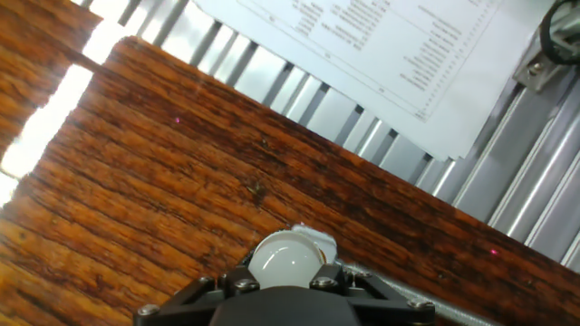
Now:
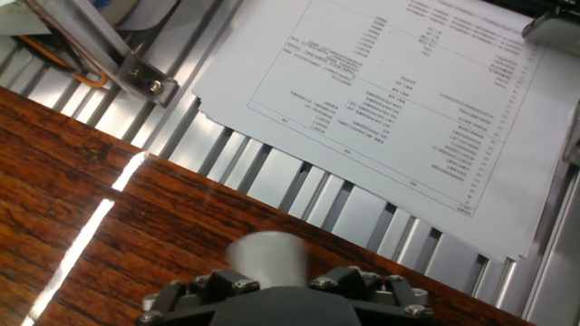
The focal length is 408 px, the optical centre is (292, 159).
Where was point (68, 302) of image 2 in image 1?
[76, 169]
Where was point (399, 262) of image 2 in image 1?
[360, 154]
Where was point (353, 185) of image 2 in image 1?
[329, 87]
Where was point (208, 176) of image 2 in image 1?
[199, 67]
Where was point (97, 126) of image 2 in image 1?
[90, 8]
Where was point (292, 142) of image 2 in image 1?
[277, 42]
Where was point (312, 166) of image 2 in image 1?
[294, 66]
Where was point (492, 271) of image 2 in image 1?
[434, 167]
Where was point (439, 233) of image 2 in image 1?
[396, 133]
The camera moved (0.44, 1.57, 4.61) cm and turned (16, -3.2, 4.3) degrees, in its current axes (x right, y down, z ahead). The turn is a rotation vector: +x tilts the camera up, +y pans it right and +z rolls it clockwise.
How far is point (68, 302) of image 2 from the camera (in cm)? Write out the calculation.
Same point in image 1: (76, 169)
Lens distortion: small
Without the rotation = (76, 169) rotated by (-16, 3.2, -4.3) degrees = (100, 301)
Disparity in x = 100 - 68 = 32 px
Pixels from centre = 100 - 292 = -192 px
Depth = (focal length * move right - pixels from centre * move ahead) / disparity = (408 * 0.44 - (-192) * 4.61) / 32 = (179.52 - (-885.12)) / 32 = 1064.64 / 32 = 33.3 cm
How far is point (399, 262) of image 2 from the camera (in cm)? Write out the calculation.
Same point in image 1: (360, 154)
Lens distortion: small
Without the rotation = (360, 154) rotated by (-16, 3.2, -4.3) degrees = (390, 265)
Disparity in x = 390 - 399 = -9 px, too small to triangulate
Estimated depth ≈ 32.7 cm
